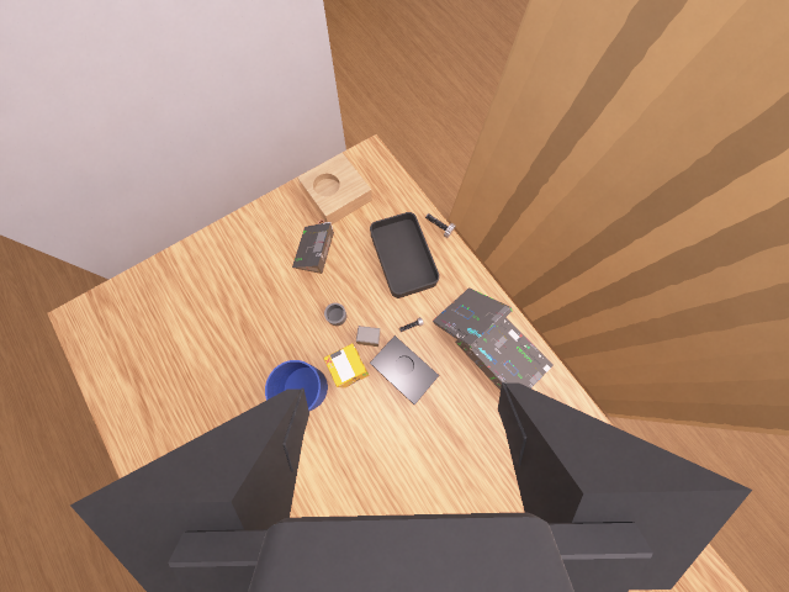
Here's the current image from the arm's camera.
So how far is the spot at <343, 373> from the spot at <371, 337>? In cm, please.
8.3
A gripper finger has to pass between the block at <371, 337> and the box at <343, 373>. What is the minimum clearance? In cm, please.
1.1
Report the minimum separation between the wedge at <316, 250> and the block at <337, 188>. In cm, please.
0.9
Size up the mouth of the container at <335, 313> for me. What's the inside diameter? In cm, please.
2.4
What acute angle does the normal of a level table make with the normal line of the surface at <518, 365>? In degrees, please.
0
